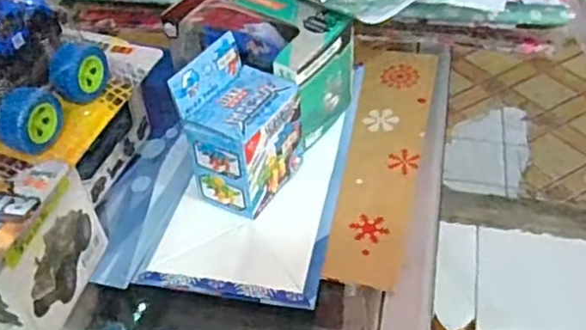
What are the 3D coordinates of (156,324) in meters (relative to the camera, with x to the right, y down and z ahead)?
(-0.123, 0.143, 0.566)

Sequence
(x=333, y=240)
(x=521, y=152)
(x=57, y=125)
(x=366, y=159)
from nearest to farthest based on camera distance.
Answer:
(x=57, y=125)
(x=333, y=240)
(x=366, y=159)
(x=521, y=152)

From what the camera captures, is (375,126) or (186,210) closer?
(186,210)

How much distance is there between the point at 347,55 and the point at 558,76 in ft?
6.533

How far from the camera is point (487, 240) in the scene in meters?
1.828

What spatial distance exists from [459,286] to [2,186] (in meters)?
1.528

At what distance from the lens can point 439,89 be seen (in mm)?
549

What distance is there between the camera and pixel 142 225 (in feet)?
1.490

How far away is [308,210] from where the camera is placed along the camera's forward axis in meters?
0.454

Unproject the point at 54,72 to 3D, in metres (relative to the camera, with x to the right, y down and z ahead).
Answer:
(-0.150, -0.058, 0.381)

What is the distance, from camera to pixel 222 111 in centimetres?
42.1

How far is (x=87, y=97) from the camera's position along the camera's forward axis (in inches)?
15.50

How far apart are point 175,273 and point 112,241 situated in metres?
0.059

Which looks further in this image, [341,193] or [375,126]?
[375,126]

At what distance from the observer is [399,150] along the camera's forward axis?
19.56 inches

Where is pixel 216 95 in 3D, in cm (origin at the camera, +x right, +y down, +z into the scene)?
(-5.4, -4.9, 43.7)

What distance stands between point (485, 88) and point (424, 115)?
175.3 centimetres

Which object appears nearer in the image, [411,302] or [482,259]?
[411,302]

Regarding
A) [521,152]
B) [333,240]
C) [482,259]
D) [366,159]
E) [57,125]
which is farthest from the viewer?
[521,152]

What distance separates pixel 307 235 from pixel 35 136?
0.626ft

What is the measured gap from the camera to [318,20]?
18.54 inches

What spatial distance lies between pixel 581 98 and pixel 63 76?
212.8cm

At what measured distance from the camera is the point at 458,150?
6.653ft
